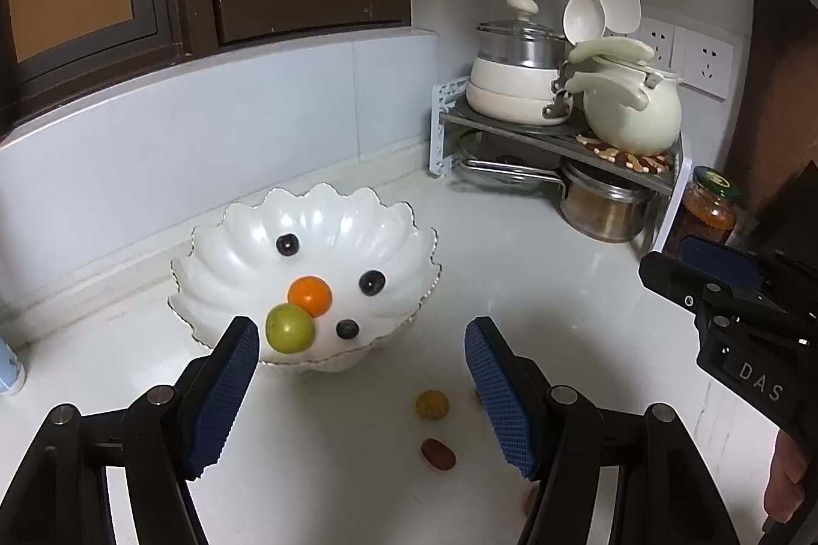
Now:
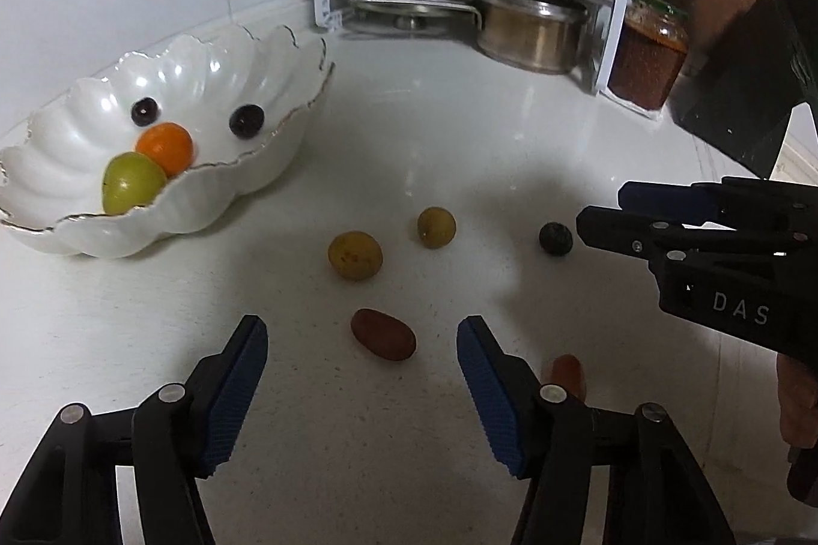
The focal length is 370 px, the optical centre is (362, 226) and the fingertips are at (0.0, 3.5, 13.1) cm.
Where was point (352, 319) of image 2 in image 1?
[421, 443]
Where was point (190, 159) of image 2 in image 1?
[328, 306]
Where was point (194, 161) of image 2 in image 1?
[330, 308]
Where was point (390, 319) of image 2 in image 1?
[445, 447]
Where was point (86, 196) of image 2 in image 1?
[240, 311]
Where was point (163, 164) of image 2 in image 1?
[310, 310]
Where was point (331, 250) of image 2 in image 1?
[418, 401]
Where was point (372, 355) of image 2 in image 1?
[429, 465]
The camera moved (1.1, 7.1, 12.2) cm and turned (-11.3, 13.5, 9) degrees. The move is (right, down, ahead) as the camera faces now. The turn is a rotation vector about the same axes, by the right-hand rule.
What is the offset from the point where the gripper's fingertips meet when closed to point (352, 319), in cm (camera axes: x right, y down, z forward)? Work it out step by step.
Match in image 1: (421, 443)
Lens distortion: too large to triangulate
Estimated depth: about 16.9 cm
Right of the camera = (x - centre x) * depth / focal length = (352 - 362) * 16.9 / 370 = -0.5 cm
Down from the camera = (y - centre y) * depth / focal length = (319 - 226) * 16.9 / 370 = 4.2 cm
Offset = (right, down, depth) - fingertips = (-0.5, 4.2, 16.9) - (0.0, 3.5, 13.1) = (-0.5, 0.7, 3.8) cm
Between the fingers? no
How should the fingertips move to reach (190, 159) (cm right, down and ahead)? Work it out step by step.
Match in image 1: (328, 306)
Lens distortion: too large to triangulate
Estimated depth: about 24.8 cm
Right of the camera: about -12.6 cm
Down from the camera: about -4.9 cm
Offset = (right, down, depth) - fingertips = (-12.6, -4.9, 24.8) - (0.0, 3.5, 13.1) = (-12.6, -8.4, 11.7) cm
Between the fingers? no
